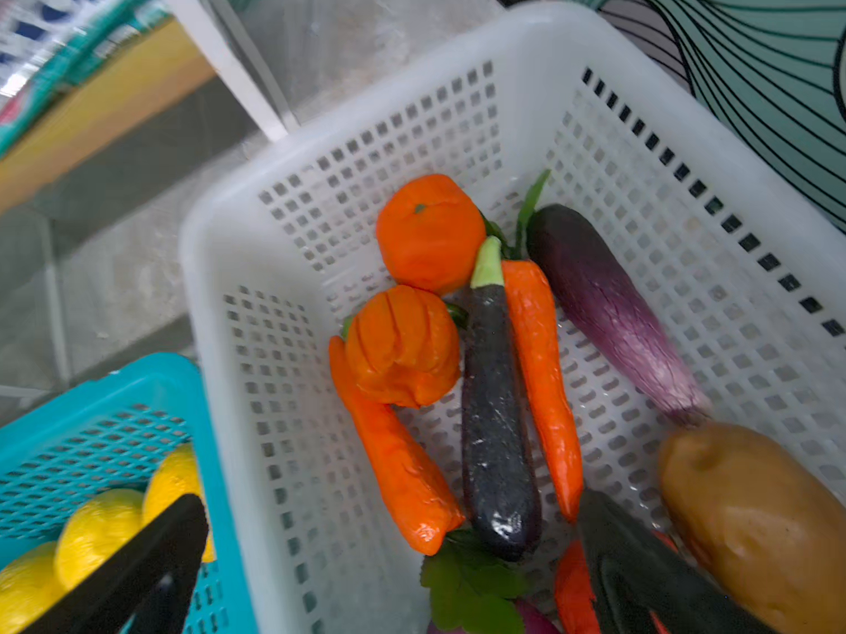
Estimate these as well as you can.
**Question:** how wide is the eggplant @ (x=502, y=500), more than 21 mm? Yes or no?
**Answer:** yes

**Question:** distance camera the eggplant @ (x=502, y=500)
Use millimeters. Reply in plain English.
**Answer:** About 194 mm from the camera.

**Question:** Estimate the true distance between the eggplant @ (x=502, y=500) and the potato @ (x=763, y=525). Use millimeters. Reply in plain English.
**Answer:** About 106 mm apart.

